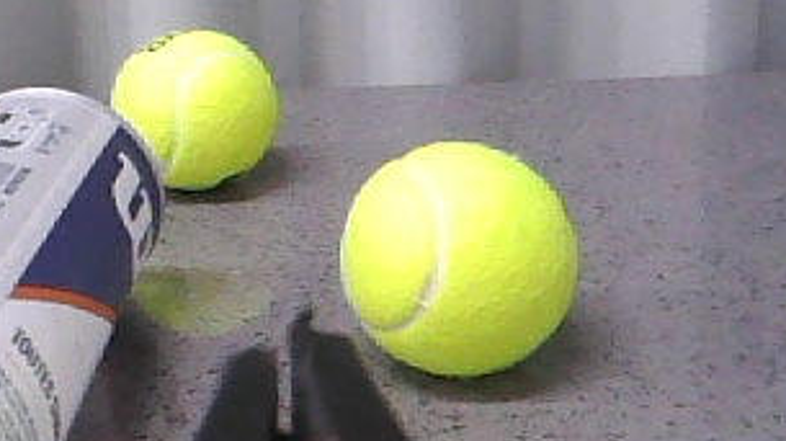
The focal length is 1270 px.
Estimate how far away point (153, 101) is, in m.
0.494
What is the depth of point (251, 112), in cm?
50.2
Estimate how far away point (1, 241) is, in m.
0.303
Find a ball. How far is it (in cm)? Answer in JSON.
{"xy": [460, 261], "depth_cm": 33.4}
